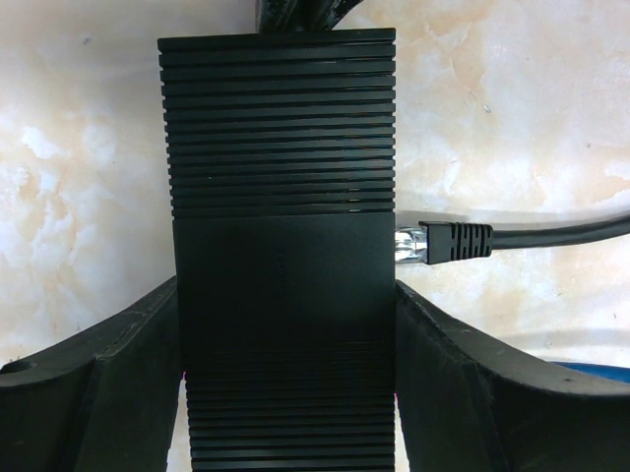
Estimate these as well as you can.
* **the spot at pixel x=128, y=220 depth value (cm):** 14.7
* **camera range gap the spot at pixel x=147, y=176 over the spot at pixel x=316, y=143 (cm):** 2.7
* **camera-nearest of the spot at pixel x=340, y=242 and the spot at pixel x=542, y=100:** spot at pixel x=340, y=242
* **the spot at pixel x=284, y=237 range from camera (cm):** 12.2
* **line length the spot at pixel x=128, y=220 to the spot at pixel x=340, y=242 (cm):** 7.7
